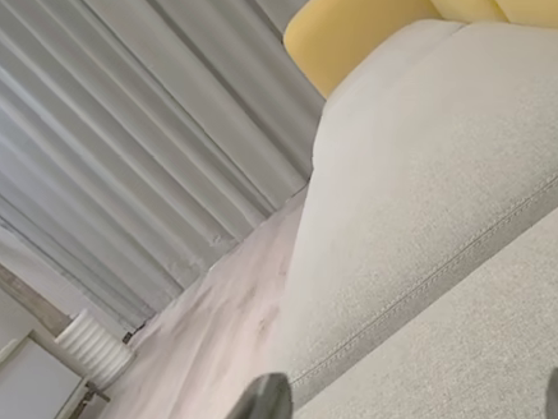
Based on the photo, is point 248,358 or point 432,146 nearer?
point 432,146

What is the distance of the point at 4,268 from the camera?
12.006 ft

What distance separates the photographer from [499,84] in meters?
0.811

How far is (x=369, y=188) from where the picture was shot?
0.870 meters

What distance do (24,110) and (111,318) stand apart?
4.319 feet

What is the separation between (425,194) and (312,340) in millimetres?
201

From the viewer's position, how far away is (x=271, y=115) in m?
3.871

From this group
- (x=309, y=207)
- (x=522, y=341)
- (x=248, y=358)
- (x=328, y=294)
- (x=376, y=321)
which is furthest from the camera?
(x=248, y=358)

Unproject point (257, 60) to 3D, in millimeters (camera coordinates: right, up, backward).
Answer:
(-96, 804, -3808)

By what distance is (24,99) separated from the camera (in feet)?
13.118

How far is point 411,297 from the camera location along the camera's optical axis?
59.6 cm

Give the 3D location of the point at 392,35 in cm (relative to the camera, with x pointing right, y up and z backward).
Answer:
(48.9, 73.0, -280.7)

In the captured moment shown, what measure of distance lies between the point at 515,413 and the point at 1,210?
4.321m

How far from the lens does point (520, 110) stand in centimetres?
67.4

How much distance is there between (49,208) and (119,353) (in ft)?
3.511

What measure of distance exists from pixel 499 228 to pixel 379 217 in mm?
195

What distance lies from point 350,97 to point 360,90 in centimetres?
5.9

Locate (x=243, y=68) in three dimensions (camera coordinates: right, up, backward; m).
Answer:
(-0.173, 0.764, -3.827)

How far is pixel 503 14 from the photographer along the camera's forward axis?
5.089 feet

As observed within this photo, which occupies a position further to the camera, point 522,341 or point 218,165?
point 218,165

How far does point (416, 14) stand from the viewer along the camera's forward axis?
2.754 metres

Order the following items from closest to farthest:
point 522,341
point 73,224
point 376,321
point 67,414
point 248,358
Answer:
point 522,341, point 376,321, point 248,358, point 67,414, point 73,224

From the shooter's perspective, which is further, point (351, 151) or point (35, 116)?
point (35, 116)
